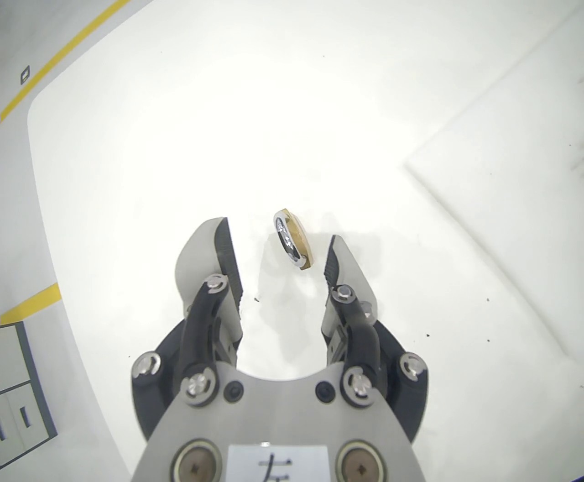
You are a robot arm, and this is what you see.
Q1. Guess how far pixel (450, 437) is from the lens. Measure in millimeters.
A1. 162 mm

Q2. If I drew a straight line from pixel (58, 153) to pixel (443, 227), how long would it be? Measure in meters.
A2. 0.426 m

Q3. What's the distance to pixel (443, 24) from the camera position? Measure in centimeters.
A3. 16.1 cm

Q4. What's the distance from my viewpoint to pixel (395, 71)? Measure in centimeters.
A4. 17.0 cm

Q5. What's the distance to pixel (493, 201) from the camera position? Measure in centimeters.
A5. 15.5 cm

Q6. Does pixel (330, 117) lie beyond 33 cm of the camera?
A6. no

